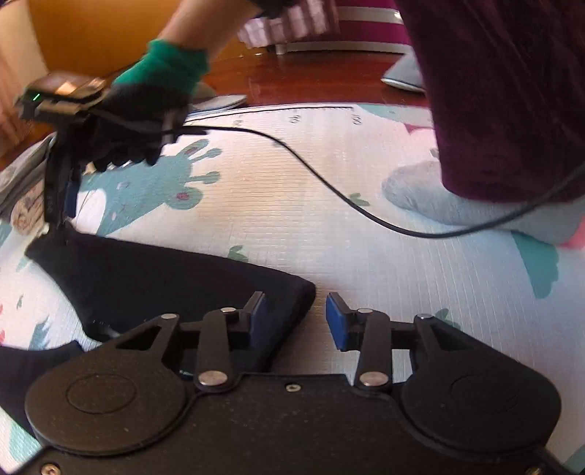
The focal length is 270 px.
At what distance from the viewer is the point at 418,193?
0.251 metres

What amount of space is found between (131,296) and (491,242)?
0.355 m

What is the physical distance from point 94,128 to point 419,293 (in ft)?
1.055

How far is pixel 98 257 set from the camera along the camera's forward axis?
257 mm

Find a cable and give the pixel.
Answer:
(348,201)

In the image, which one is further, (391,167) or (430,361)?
(391,167)

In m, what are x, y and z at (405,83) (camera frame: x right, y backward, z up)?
(0.233, -0.475, 0.319)

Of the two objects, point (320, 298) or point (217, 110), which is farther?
point (217, 110)

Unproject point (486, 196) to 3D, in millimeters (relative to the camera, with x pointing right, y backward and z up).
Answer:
(176, -203, 36)

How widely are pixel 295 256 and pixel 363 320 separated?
146 mm

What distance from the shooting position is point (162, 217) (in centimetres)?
30.6

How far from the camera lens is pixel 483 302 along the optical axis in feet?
0.603

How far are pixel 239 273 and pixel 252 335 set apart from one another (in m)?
0.128

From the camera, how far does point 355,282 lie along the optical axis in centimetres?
21.8

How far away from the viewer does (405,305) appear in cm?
19.8

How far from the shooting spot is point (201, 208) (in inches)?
12.02

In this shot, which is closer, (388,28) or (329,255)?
(329,255)

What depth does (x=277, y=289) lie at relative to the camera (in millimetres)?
200
